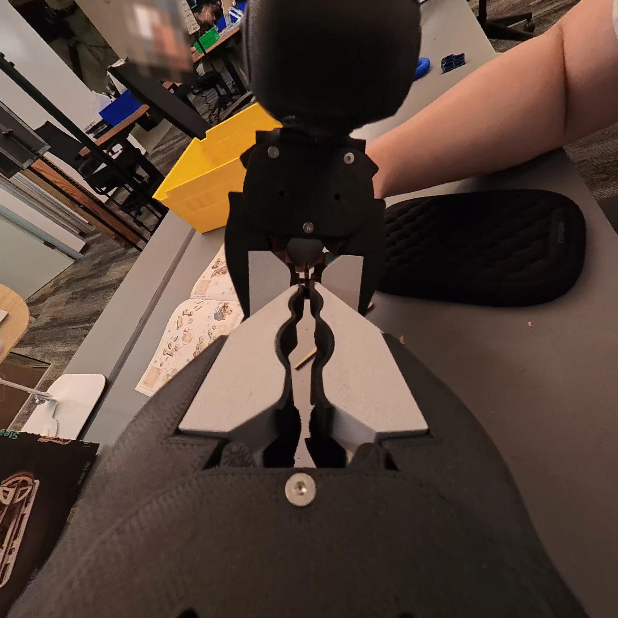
measured depth of the grey table at (485, 384) - 191 millimeters.
true distance the spot at (422, 151) to the grey table at (485, 384) - 214 millimeters.
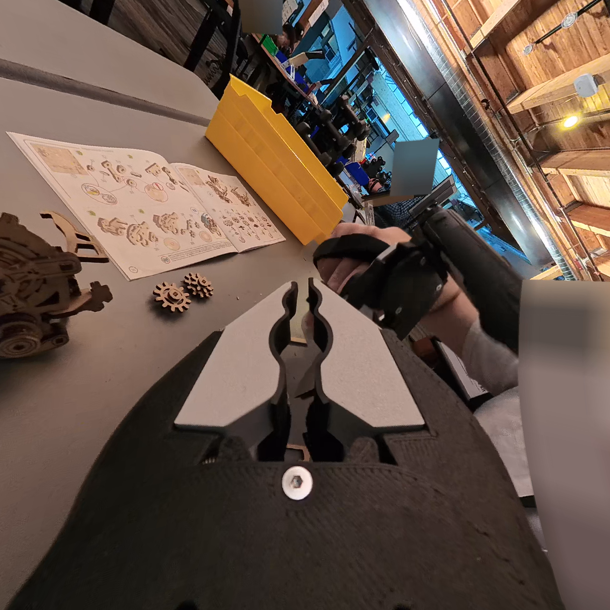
measured depth of the yellow bin at (274, 165) - 451 millimeters.
true distance the open instruction booklet at (148, 204) to the yellow bin at (274, 165) - 265 millimeters.
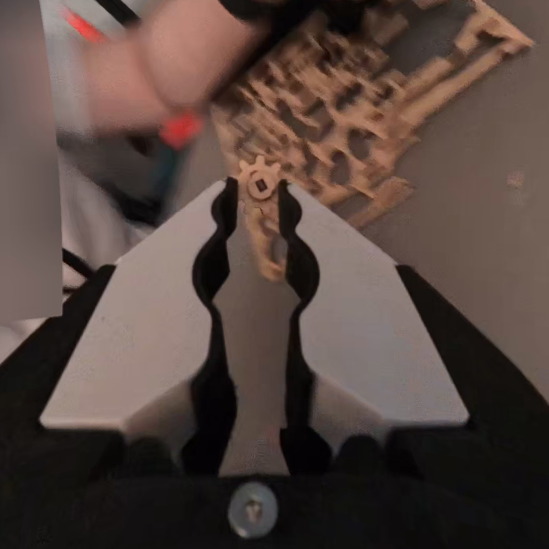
measured depth of the small pale wooden gear at (258, 178) - 150 millimeters.
true distance the small pale wooden gear at (258, 178) to the punched-out wooden parts sheet at (355, 97) - 144 millimeters.
